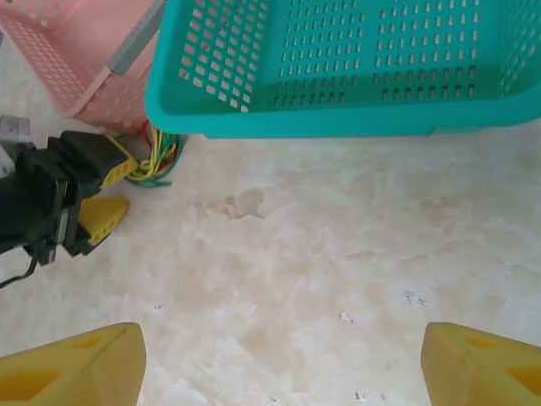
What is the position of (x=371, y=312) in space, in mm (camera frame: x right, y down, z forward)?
(73, 79, 283)

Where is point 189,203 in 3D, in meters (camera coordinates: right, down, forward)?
(-0.078, 0.000, 0.383)

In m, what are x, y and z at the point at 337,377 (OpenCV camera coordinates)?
(0.048, 0.126, 0.284)

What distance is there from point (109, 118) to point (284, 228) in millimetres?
215

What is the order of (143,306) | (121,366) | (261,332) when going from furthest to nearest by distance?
1. (143,306)
2. (261,332)
3. (121,366)

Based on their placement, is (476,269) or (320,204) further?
(320,204)

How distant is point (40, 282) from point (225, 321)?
0.849ft

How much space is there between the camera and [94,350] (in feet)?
0.253

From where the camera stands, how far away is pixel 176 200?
39.1 cm

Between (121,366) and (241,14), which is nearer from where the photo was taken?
(121,366)

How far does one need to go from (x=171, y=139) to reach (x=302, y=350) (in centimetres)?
23.5

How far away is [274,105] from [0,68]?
1.715 ft

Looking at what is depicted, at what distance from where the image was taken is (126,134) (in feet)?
1.428

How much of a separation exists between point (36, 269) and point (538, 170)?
1.675 feet

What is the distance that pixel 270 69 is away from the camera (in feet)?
1.201

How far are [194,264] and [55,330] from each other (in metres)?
0.193

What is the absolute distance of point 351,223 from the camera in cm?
30.4

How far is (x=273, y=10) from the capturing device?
37.4cm

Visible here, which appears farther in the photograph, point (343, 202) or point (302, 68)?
point (302, 68)

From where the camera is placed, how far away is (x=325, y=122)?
21.6cm

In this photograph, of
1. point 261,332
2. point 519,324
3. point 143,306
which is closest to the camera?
point 519,324

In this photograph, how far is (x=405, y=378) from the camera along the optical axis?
26.3cm

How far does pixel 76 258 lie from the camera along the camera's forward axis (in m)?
0.441
